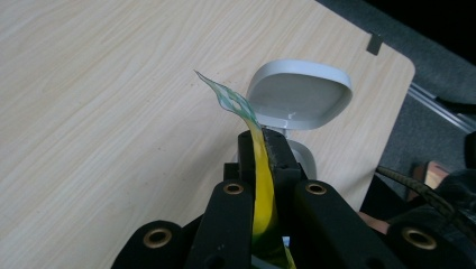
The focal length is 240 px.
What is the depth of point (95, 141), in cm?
29.4
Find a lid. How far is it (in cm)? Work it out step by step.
Position in the image: (300, 90)
Opposite edges: (248, 91), (350, 97)
Size in pixels = sqrt((350 - 248)^2 + (97 - 91)^2) = 102 px
True size: about 7.3 cm
Distance = focal length * true size / size in pixels = 240 * 7.3 / 102 = 17.2 cm
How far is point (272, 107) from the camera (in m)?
0.20
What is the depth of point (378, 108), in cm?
37.9
